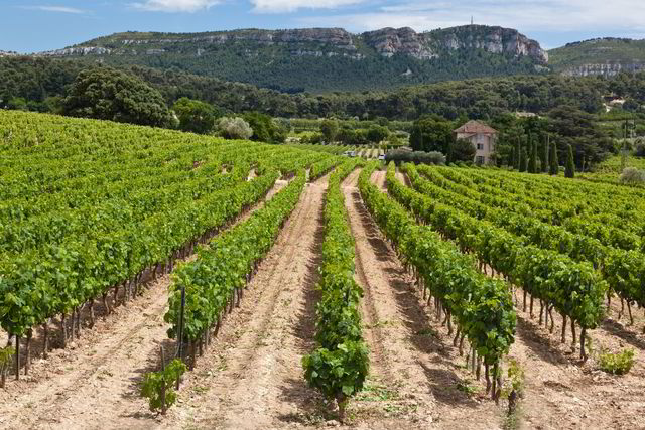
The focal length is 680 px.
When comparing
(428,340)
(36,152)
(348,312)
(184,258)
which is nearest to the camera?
(348,312)

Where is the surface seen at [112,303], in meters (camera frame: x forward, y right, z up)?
(17.81, -5.51, -2.33)

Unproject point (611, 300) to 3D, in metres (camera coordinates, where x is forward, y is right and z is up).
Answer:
(21.70, 9.23, -2.74)

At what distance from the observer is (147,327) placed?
1606 centimetres

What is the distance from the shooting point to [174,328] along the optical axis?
43.4ft

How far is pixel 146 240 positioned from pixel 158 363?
18.1 ft

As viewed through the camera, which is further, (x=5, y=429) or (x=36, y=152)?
(x=36, y=152)

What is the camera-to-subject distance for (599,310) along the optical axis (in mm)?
15117

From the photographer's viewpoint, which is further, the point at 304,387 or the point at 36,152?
the point at 36,152

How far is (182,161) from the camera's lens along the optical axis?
50.7 m

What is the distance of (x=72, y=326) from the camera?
14664 millimetres

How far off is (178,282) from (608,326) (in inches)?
450

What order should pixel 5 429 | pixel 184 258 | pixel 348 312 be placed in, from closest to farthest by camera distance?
pixel 5 429 < pixel 348 312 < pixel 184 258

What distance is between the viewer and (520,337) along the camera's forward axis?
16.7 metres

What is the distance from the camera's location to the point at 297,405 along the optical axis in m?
11.7

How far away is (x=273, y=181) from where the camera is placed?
48.1 m

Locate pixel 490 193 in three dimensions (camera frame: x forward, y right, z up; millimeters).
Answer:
(47000, 11615, 1465)

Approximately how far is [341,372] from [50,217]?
14.1 meters

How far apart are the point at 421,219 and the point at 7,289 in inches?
1037

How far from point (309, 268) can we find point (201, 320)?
35.3ft

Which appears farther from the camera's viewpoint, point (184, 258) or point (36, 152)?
point (36, 152)

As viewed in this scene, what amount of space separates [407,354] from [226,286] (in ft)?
14.0

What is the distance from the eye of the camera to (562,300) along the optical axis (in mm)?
15625
